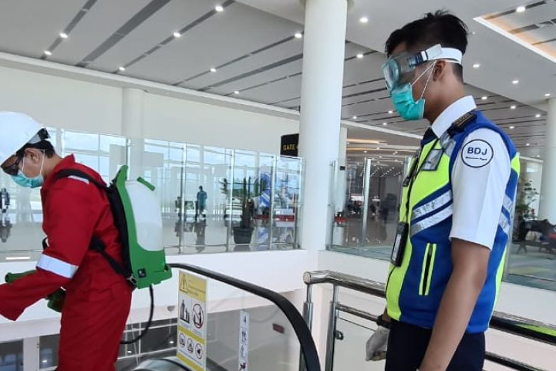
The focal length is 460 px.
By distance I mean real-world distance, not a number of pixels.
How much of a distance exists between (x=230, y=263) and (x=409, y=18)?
240 inches

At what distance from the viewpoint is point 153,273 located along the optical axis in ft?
6.76

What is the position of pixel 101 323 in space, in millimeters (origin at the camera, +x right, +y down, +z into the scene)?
(-756, 595, 1946)

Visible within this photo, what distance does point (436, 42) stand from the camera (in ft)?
4.73

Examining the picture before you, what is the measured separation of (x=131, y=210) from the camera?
2053 mm

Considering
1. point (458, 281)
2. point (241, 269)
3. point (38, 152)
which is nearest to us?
point (458, 281)

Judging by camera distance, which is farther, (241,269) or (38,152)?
(241,269)

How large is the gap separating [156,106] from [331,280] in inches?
637

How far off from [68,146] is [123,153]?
78cm

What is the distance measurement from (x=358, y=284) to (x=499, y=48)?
1044 cm

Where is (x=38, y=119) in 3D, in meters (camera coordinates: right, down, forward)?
(-7.56, -2.04, 15.02)

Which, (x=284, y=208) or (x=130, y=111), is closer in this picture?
(x=284, y=208)

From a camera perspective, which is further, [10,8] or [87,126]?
[87,126]

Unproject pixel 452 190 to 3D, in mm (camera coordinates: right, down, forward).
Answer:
(479, 15, 1246)

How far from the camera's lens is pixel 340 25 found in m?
8.62

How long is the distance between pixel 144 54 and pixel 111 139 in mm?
6990

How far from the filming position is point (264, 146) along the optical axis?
20.7 metres

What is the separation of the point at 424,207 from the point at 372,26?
30.8ft

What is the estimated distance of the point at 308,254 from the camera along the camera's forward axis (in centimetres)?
843

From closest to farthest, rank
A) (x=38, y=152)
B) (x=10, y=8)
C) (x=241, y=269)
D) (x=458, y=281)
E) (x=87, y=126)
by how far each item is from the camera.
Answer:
(x=458, y=281), (x=38, y=152), (x=241, y=269), (x=10, y=8), (x=87, y=126)

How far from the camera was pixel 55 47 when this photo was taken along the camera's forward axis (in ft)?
42.4

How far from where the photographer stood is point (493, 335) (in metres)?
6.93

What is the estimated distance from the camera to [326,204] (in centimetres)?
854
